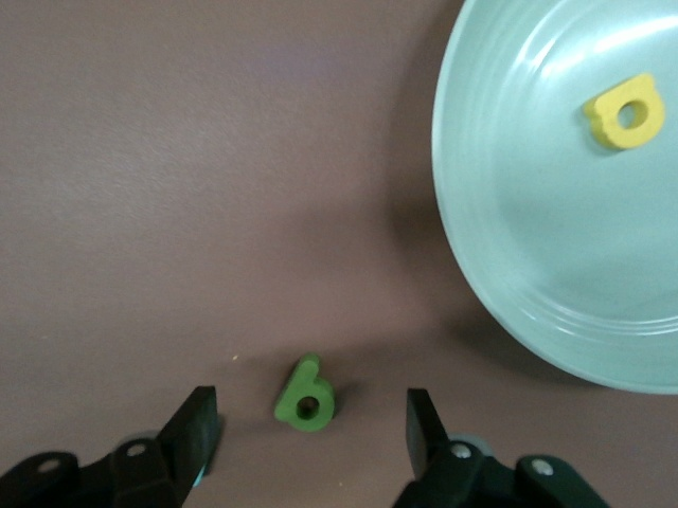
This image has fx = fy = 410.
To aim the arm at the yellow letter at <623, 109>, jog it 12.2 cm to the right and 11.7 cm up.
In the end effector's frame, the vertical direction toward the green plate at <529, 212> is up.
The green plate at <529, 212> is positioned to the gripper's right.
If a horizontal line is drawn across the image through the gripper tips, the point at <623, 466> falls below it.
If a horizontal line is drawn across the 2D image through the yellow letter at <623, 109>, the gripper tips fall below it.
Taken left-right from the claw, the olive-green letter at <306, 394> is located 0.4 cm to the left.
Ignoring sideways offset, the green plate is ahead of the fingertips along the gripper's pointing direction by 1.3 cm.
